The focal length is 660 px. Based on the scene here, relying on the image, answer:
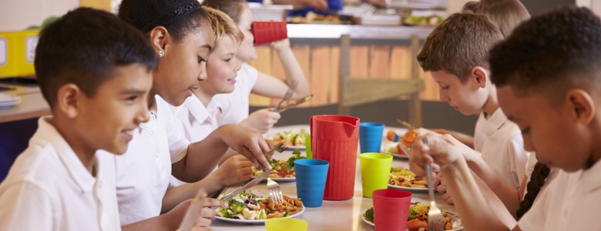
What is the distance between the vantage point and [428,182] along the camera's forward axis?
1.32 metres

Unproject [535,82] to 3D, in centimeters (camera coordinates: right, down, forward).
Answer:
(38, -5, 106)

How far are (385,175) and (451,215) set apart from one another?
25 centimetres

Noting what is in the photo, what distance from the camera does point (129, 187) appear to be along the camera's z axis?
161cm

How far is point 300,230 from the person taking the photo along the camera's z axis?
1267 mm

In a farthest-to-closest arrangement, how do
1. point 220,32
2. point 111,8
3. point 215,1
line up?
point 111,8 > point 215,1 > point 220,32

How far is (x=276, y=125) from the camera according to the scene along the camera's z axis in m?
5.50

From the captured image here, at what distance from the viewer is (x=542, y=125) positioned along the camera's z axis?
3.50 ft

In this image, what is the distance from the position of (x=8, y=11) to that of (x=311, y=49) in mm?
2230

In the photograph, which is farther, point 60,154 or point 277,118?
point 277,118

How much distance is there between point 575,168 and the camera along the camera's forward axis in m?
1.08

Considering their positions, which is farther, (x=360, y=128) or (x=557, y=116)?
(x=360, y=128)

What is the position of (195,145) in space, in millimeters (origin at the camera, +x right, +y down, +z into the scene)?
(-333, 96, 2090)

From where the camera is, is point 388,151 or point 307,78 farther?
point 307,78

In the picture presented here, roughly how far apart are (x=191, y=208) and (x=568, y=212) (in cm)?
62

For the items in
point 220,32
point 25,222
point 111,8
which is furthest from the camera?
point 111,8

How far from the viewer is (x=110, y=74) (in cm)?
115

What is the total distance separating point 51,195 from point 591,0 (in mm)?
4512

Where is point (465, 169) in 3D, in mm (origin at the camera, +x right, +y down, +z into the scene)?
(350, 114, 1404)

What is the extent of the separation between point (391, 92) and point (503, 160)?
2.83 m

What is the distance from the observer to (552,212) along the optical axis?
47.6 inches

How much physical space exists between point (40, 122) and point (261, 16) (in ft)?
13.3

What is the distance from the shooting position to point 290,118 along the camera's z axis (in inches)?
221
